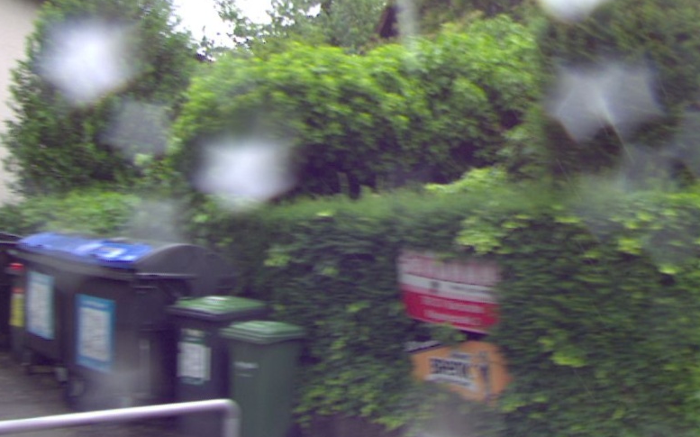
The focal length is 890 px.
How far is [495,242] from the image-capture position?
5338mm

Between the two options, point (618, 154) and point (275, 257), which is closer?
point (618, 154)

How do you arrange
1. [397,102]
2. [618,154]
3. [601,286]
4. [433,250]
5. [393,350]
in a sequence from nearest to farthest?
[601,286]
[618,154]
[433,250]
[393,350]
[397,102]

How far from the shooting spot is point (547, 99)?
17.6 ft

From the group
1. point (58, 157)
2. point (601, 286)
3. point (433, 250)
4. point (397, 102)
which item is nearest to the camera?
point (601, 286)

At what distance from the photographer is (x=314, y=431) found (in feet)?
22.3

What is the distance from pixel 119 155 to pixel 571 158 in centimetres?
818

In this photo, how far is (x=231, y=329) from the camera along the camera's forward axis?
6.62 metres

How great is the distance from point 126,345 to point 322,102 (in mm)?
2535

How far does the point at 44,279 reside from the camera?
8.53 metres

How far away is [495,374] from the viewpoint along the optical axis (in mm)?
5601

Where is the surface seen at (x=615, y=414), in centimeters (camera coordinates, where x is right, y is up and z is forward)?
(143, -101, 477)

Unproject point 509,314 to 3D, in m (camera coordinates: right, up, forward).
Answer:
(0.95, -0.55, 5.29)

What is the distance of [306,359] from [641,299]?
3098 mm

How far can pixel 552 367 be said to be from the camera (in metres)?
5.09

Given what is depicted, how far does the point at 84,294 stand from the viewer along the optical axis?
7.56 metres

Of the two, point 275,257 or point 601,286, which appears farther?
point 275,257

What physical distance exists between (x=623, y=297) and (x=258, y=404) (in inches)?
114

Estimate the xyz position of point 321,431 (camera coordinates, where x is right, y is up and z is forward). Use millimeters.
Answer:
(-222, -1562, 6736)

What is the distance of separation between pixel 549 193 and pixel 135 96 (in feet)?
28.1

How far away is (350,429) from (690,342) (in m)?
2.80

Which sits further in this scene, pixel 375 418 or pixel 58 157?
pixel 58 157

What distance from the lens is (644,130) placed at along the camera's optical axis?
5187mm
